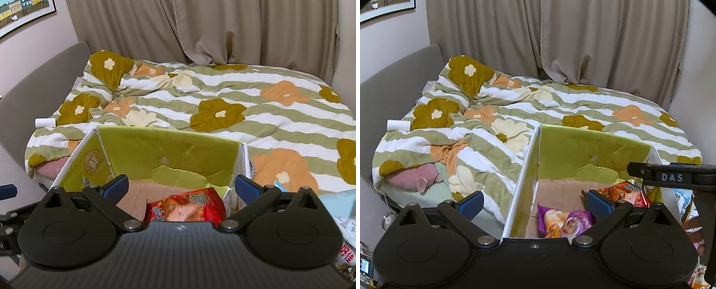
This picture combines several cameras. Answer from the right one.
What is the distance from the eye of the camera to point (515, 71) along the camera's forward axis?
1239 mm

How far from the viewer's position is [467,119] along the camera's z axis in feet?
2.524

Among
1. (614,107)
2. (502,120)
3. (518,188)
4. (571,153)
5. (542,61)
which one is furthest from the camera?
(542,61)

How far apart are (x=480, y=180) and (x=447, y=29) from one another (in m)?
1.281

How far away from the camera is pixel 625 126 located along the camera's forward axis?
2.623ft

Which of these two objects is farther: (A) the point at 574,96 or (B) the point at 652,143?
(A) the point at 574,96

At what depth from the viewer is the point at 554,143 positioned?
305mm

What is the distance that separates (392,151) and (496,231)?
1.733ft

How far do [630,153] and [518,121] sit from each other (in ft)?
1.921

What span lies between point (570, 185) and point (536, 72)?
44.89 inches

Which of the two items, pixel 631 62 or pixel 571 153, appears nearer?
pixel 571 153

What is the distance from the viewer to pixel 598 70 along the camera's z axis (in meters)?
1.104

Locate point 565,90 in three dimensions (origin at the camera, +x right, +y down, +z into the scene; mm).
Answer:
(196, -419, 1016)

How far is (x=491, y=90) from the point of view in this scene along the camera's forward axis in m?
0.907

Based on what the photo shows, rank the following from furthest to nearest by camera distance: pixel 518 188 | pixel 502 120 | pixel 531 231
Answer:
pixel 502 120 → pixel 531 231 → pixel 518 188

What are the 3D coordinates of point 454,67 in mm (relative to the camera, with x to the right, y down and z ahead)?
(-493, -531, 822)

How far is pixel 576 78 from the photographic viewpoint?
115.1cm

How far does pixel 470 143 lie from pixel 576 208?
501 millimetres

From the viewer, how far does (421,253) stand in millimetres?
43

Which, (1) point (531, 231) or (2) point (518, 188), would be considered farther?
(1) point (531, 231)

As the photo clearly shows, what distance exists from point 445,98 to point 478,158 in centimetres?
52.7

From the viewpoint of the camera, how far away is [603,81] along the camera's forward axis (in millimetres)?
1182

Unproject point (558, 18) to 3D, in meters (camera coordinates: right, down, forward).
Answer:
(0.159, -0.927, 0.836)
